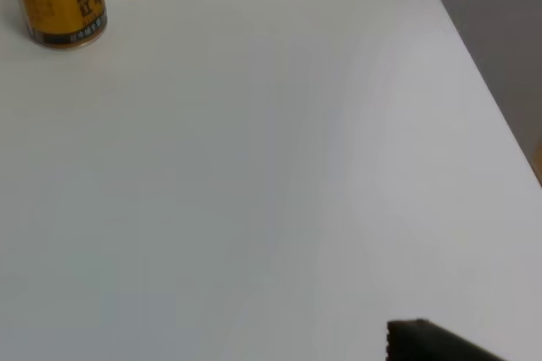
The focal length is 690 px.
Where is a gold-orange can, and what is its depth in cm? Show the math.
Pixel: (57, 1)
Edge pixels: (21, 4), (104, 4)
Apparent size = 104 - 21 = 83 px
True size ~ 6.6 cm
Distance from the camera = focal length * true size / apparent size = 690 * 6.6 / 83 = 54.9 cm
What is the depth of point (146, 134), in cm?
49.8
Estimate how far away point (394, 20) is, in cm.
56.0
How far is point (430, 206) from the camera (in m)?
0.438
